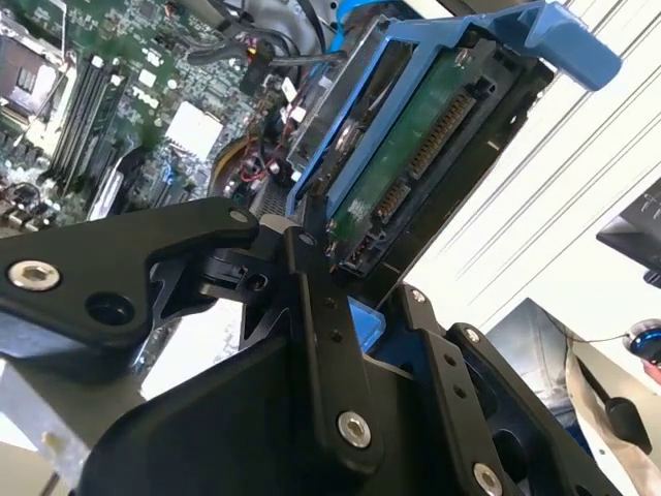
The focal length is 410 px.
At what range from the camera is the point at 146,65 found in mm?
401

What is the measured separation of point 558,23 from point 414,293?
7.8 centimetres

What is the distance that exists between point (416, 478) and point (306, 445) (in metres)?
0.02

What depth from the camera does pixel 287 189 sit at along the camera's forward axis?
41.5 cm

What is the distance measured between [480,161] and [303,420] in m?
0.08

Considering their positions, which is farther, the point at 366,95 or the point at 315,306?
the point at 366,95

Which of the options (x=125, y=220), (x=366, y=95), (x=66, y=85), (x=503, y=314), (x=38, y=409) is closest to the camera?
(x=38, y=409)

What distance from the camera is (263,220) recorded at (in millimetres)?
127

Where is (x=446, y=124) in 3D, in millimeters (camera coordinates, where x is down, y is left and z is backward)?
(-33, -32, -110)

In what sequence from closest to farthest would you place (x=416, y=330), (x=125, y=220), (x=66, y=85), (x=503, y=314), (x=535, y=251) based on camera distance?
(x=125, y=220) < (x=416, y=330) < (x=66, y=85) < (x=535, y=251) < (x=503, y=314)

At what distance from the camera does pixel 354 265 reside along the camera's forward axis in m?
0.12

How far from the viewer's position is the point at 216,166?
14.88 inches

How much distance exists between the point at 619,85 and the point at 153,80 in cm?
47.6

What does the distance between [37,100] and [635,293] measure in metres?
0.91

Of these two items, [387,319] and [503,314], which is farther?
[503,314]

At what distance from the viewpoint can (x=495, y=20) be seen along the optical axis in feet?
0.34

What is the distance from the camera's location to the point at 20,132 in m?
0.43

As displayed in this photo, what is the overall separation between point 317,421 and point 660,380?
3.221 feet

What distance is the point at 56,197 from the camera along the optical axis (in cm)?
46.4

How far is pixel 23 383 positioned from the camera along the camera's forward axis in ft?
0.20

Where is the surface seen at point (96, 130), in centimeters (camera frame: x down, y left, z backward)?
(-12.2, 24.5, -42.9)

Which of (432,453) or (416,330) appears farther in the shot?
(416,330)

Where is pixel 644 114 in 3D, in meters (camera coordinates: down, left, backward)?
(-0.140, -0.337, -0.431)
